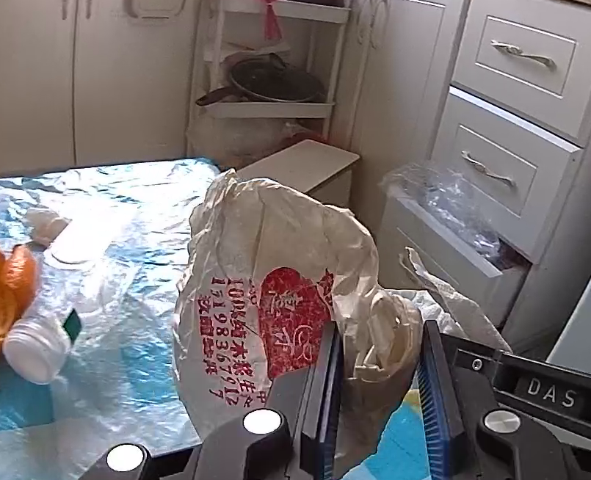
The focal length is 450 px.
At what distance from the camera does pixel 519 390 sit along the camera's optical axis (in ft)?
0.407

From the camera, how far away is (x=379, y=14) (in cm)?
99.0

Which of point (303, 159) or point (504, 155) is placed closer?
point (504, 155)

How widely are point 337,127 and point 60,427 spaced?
112.2 centimetres

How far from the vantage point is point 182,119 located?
4.318ft

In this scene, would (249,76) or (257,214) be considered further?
(249,76)

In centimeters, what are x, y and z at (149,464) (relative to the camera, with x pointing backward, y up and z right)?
(-7.0, -3.9, -2.7)

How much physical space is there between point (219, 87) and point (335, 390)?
1.142 meters

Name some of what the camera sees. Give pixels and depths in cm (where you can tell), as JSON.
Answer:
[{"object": "small white bottle", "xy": [37, 346], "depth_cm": 23.2}, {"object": "clear plastic wrapper", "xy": [106, 287]}, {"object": "crumpled white bag", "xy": [269, 302], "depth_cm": 14.4}]

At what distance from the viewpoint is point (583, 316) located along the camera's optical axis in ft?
1.505

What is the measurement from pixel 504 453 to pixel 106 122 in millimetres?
1363

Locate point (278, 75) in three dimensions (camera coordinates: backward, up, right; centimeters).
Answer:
(-120.8, 45.4, -5.7)

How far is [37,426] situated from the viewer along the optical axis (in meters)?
0.222

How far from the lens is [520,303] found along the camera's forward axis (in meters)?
0.743

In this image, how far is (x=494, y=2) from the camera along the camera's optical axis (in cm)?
67.0

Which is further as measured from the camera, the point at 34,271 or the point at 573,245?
the point at 573,245

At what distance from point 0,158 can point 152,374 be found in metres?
1.227

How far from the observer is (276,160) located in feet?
3.419
